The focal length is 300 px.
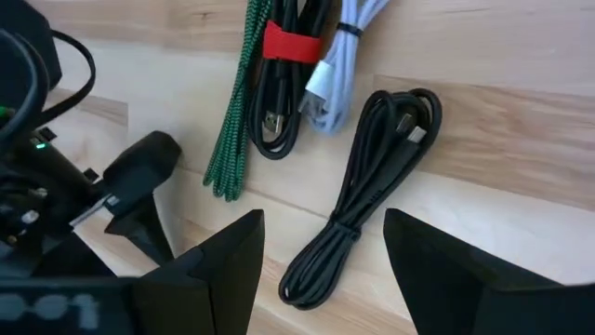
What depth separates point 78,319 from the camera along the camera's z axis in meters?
0.04

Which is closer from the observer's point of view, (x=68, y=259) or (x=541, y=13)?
(x=541, y=13)

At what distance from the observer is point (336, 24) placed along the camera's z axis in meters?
0.17

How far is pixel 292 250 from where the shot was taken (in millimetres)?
206

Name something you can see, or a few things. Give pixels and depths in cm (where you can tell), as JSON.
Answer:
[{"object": "green braided cable", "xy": [236, 121]}, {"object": "black coil", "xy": [358, 201], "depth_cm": 16.0}, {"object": "black cable", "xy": [283, 93]}, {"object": "red strap", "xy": [293, 44], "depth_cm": 15.5}, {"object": "pale cable", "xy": [331, 84]}]

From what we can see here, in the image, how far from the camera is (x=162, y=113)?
25.2 centimetres

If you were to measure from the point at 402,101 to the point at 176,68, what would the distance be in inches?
7.10

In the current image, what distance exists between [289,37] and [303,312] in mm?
176

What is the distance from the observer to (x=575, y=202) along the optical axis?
128 mm

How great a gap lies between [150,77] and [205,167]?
0.10 metres

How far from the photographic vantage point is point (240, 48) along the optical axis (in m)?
0.20

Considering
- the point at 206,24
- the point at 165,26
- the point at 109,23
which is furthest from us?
the point at 109,23

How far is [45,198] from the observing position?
194 millimetres

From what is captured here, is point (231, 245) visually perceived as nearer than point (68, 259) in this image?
Yes

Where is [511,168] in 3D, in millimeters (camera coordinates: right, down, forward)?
(98, -1, 138)

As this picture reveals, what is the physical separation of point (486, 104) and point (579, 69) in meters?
0.03

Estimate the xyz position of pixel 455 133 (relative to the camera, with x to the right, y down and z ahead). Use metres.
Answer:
(0.076, -0.018, 0.147)

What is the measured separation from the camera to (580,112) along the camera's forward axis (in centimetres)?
12.3
